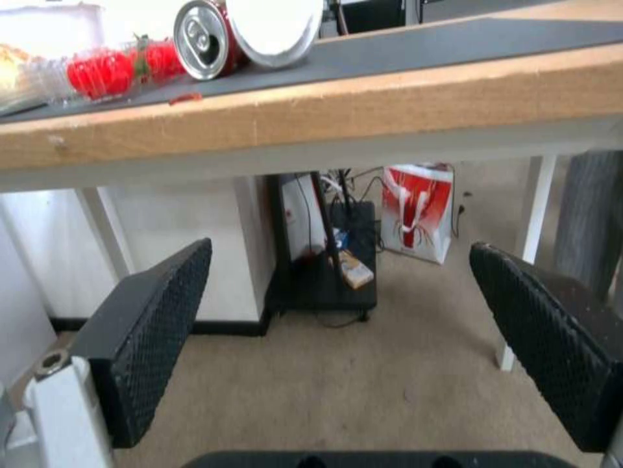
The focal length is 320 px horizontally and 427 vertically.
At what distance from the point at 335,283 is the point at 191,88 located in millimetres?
978

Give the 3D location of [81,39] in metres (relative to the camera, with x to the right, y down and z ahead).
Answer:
(-0.367, -0.232, 0.498)

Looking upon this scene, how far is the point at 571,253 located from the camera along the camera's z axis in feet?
3.193

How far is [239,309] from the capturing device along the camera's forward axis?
114.5 cm

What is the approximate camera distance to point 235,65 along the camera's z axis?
325mm

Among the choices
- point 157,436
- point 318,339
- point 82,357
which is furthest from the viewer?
point 318,339

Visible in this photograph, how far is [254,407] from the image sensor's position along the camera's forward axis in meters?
0.946

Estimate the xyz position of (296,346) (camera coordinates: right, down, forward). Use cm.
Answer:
(-5.4, 29.7, 110.6)

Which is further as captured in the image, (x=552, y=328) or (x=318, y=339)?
(x=318, y=339)

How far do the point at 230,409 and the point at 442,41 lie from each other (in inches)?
36.23

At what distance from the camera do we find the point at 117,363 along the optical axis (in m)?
0.068

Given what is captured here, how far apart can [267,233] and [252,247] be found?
0.147m

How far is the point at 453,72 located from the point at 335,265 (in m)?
0.992

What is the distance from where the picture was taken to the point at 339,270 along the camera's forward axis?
1.170 m

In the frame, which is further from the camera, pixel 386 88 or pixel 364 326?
pixel 364 326

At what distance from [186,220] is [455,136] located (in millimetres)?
991

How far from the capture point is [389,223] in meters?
1.418

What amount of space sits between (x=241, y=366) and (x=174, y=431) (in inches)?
9.56

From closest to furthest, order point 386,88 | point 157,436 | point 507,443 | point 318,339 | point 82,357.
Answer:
point 82,357
point 386,88
point 507,443
point 157,436
point 318,339

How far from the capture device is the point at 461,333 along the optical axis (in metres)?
1.059

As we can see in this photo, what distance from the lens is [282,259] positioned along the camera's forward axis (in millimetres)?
1180

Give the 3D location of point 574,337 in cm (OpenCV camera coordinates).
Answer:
(6.1, 1.8, 7.2)
